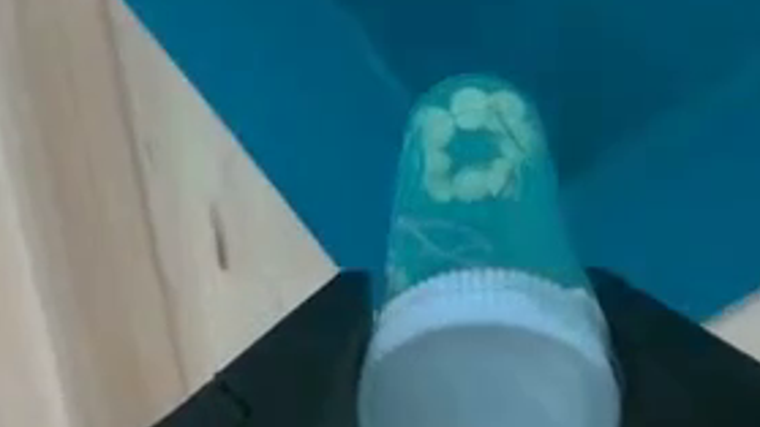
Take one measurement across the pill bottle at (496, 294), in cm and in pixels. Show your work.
True size ≈ 2.2 cm
Edge pixels: (386, 276), (604, 313)
Size in the image = √((604 - 386)² + (313 - 276)²) = 221 px
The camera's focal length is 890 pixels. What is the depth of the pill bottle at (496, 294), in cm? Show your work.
Depth = focal length × true size / size in the image = 890 × 2.2 / 221 = 8.9 cm
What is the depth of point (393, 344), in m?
0.080
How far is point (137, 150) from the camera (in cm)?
20.4
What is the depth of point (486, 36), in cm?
18.6
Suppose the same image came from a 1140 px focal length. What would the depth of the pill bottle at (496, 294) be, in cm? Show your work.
Depth = focal length × true size / size in the image = 1140 × 2.2 / 221 = 11.3 cm
